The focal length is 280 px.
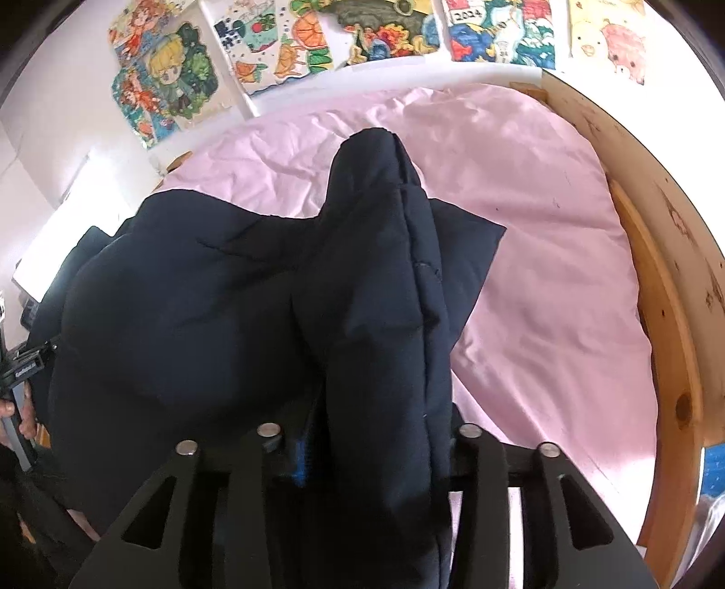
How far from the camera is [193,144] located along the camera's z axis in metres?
0.705

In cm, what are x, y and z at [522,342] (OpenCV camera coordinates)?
(12.5, 2.9, 19.6)

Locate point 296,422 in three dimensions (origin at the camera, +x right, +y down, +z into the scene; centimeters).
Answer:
(-2.2, 3.8, 8.4)

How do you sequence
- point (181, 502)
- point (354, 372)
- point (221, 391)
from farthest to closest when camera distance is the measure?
point (221, 391) → point (354, 372) → point (181, 502)

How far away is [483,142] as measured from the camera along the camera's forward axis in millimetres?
298

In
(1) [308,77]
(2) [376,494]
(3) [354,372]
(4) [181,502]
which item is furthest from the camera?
(1) [308,77]

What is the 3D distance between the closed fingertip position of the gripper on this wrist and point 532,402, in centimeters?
12.4

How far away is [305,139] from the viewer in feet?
1.563

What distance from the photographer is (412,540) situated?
0.060 metres

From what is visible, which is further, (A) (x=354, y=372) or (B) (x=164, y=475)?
(A) (x=354, y=372)

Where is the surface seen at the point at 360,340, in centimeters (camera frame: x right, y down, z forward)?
(-0.2, 1.2, 9.3)

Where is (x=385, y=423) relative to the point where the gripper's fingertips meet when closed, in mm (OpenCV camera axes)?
(5, 0, -49)

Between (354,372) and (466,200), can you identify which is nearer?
(354,372)

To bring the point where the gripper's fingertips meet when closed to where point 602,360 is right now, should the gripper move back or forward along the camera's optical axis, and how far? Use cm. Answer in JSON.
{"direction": "forward", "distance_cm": 2.5}

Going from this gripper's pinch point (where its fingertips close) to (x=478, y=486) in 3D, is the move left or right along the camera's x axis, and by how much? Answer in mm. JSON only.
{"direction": "right", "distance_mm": 27}

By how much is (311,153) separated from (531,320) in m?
0.455

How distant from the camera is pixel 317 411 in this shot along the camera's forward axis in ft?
0.307

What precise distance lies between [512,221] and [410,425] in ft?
0.838

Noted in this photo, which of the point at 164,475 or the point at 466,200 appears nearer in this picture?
the point at 164,475

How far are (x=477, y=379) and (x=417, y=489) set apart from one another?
142mm

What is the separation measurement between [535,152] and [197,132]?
0.935 meters

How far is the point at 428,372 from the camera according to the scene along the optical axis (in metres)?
0.091

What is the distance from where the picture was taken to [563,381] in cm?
16.0

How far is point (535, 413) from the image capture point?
15.4 cm

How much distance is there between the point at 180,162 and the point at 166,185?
0.935 ft

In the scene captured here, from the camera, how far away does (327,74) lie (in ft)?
1.657

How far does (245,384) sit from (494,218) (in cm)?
27.5
